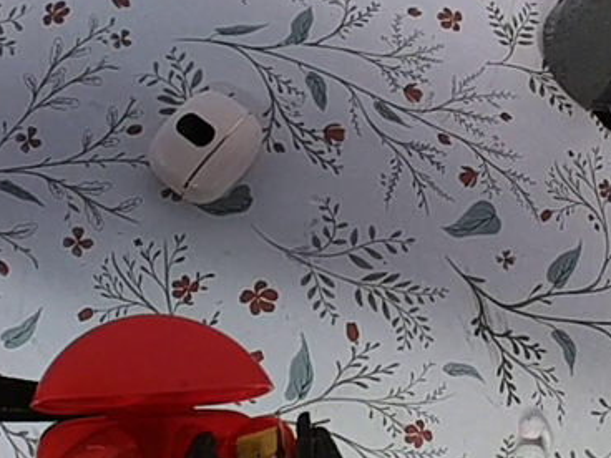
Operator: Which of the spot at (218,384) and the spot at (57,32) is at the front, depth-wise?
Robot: the spot at (218,384)
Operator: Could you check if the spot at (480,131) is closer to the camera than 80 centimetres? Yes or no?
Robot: yes
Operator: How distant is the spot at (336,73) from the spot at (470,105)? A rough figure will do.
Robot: 8 centimetres
